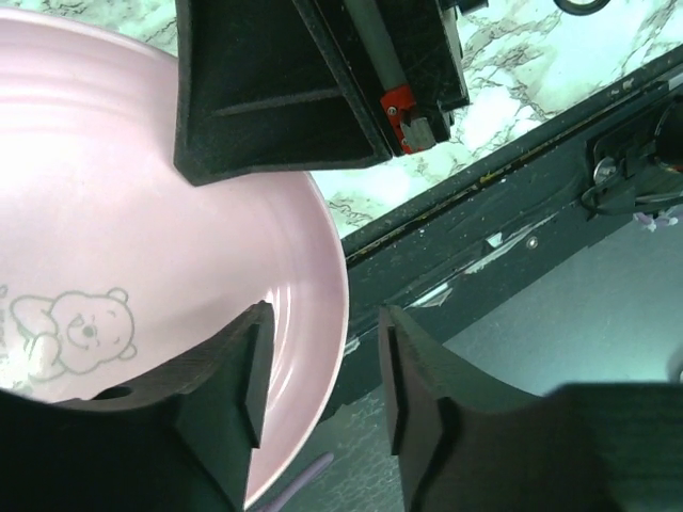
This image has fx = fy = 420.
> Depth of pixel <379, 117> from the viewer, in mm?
I'd say 102 mm.
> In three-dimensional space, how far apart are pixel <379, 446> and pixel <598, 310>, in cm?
Approximately 29.8 cm.
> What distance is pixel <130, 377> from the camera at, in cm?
Approximately 16.1 cm.
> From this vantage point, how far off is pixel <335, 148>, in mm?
I'd say 121 mm.
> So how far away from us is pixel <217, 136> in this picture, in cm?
The camera is 13.1 cm from pixel <217, 136>.
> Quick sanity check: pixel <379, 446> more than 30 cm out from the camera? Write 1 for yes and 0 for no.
1
